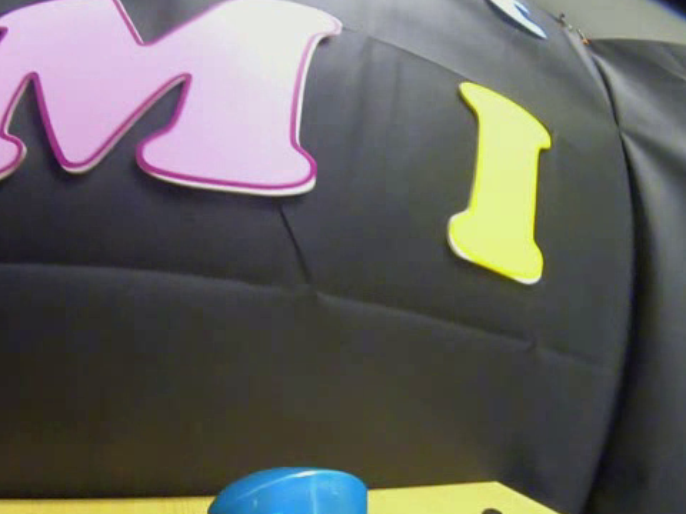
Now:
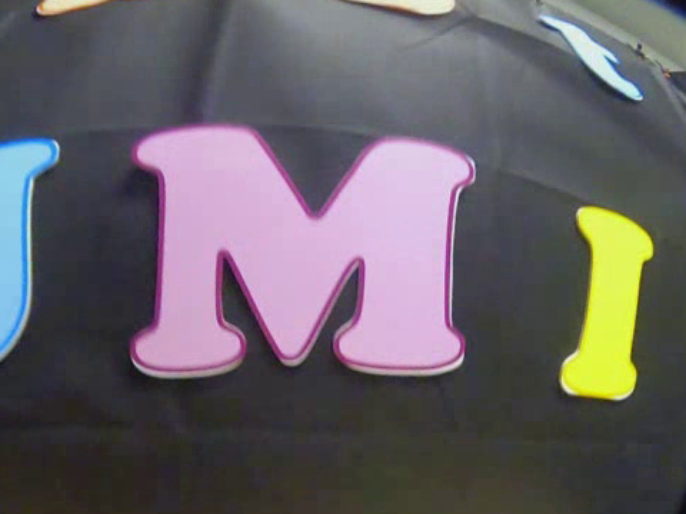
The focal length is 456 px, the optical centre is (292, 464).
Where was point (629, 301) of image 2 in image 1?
[527, 182]
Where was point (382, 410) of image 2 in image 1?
[199, 245]
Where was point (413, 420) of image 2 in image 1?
[240, 262]
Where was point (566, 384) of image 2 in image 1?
[455, 243]
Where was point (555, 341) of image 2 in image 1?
[438, 197]
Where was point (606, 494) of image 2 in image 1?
[514, 419]
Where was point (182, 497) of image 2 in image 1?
out of view
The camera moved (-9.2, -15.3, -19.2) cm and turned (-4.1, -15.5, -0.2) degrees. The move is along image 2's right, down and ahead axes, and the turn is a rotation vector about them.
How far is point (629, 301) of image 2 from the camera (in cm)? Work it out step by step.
Same point in image 1: (527, 182)
Lens distortion: too large to triangulate
Depth ≈ 46.4 cm
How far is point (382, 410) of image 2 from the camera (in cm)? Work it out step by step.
Same point in image 1: (199, 245)
Lens distortion: too large to triangulate
Depth ≈ 50.6 cm
